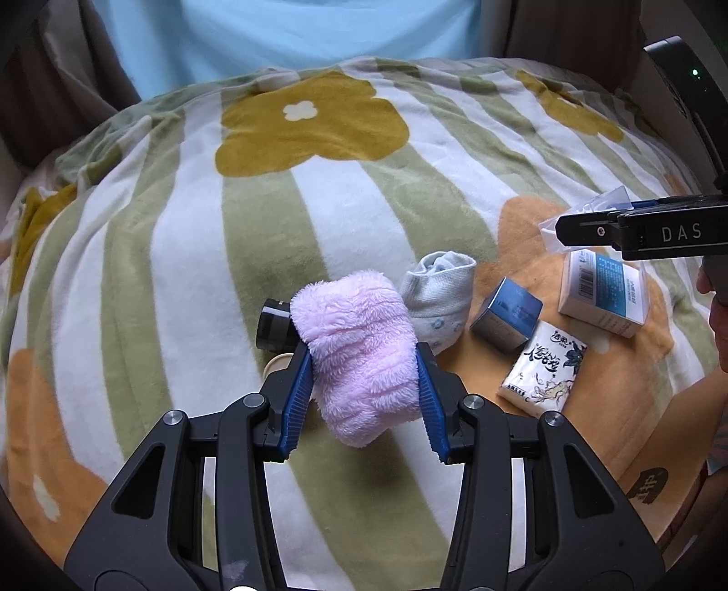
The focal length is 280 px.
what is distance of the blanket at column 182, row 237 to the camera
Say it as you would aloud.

Twenty-one centimetres

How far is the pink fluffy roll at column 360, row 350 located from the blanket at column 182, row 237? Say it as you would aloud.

Twenty centimetres

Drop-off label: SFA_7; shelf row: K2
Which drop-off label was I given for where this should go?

The drop-off label is SFA_7.

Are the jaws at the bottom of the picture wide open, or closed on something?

They are closed on something, gripping it from both sides.

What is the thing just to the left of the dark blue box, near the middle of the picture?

It looks like a rolled-up pale grey sock.

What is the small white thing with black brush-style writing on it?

A small printed packet, perhaps tissues

